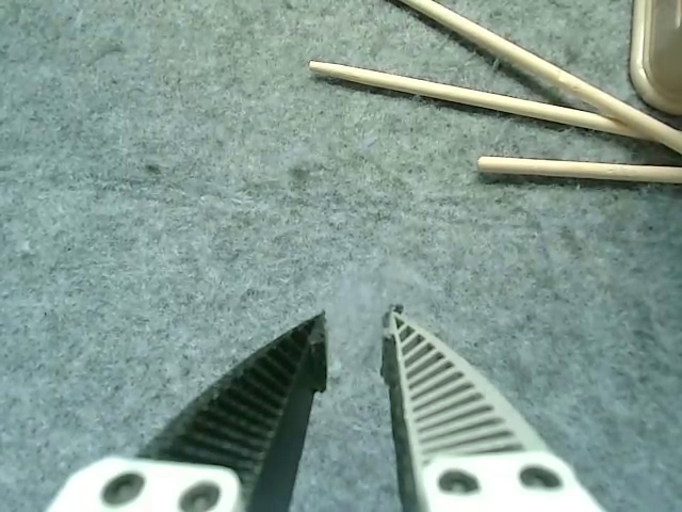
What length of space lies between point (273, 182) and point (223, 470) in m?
0.130

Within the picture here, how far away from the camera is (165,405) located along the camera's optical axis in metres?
0.174

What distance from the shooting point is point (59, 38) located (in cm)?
22.2

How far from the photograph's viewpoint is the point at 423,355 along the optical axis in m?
0.113

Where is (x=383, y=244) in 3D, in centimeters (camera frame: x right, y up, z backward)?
(1.6, 0.4, -17.9)

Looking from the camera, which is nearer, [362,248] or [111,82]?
[362,248]

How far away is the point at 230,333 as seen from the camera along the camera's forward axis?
0.177 m

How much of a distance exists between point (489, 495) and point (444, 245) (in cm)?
11.4

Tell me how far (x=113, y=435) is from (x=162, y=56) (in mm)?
157

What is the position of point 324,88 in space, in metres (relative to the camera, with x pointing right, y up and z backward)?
(-0.006, 0.069, -0.199)

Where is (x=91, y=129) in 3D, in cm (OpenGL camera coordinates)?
(-10.7, 5.4, -20.7)

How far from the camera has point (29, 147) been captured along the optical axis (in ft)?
0.685

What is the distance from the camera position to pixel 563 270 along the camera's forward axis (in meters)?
0.169

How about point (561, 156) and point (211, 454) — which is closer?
point (211, 454)

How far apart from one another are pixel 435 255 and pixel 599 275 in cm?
5.6

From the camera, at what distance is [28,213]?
20.1 centimetres

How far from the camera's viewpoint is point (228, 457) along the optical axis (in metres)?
0.084

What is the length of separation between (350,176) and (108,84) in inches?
4.61

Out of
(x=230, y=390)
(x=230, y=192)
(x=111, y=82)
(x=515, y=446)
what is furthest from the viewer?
(x=111, y=82)

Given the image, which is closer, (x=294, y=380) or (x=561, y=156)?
(x=294, y=380)

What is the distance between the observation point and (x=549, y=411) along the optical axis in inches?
6.22

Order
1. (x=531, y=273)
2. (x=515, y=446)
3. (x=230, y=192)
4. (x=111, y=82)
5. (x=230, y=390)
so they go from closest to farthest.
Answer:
(x=515, y=446), (x=230, y=390), (x=531, y=273), (x=230, y=192), (x=111, y=82)

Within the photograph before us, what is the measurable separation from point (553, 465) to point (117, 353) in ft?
0.516
